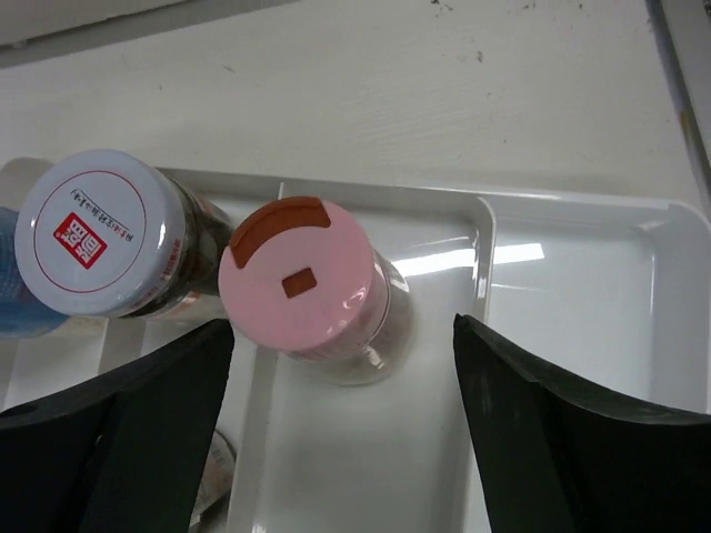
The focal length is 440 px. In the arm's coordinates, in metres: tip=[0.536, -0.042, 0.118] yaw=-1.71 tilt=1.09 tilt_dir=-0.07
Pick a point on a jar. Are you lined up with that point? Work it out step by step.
Jar: pixel (307, 288)
Where the gripper would land if lowered vertically: (342, 326)
Offset right in the picture ≈ -0.005 m
Offset up in the picture ≈ 0.009 m
Picture right, in the arm's axes = (cos(yaw), sin(yaw)) = (cos(-1.71), sin(-1.71)) = (-0.139, -0.990)
Picture up, in the arm's axes = (-sin(yaw), cos(yaw)) = (0.990, -0.139)
Move = offset right × picture right + offset up × picture up = -0.005 × (-0.139, -0.990) + 0.009 × (0.990, -0.139) = (0.010, 0.004) m
Goal = tip + move = (0.536, -0.042) + (0.010, 0.004) = (0.546, -0.038) m
Length of the move = √(0.010² + 0.004²) = 0.011 m
Lined up (within 0.02 m)? 0.011 < 0.02, so yes
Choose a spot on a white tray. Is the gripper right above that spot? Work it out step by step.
White tray: pixel (601, 278)
Where the gripper would land if lowered vertically: (342, 326)
Offset right in the picture ≈ 0.117 m
Offset up in the picture ≈ 0.029 m
Picture right, in the arm's axes = (cos(yaw), sin(yaw)) = (cos(-1.71), sin(-1.71)) = (-0.139, -0.990)
Picture up, in the arm's axes = (-sin(yaw), cos(yaw)) = (0.990, -0.139)
Move = offset right × picture right + offset up × picture up = 0.117 × (-0.139, -0.990) + 0.029 × (0.990, -0.139) = (0.012, -0.120) m
Goal = tip + move = (0.536, -0.042) + (0.012, -0.120) = (0.548, -0.162) m
Length of the move = √(0.012² + (-0.120)²) = 0.121 m
Lined up (within 0.02 m)? 0.121 ≥ 0.02, so no
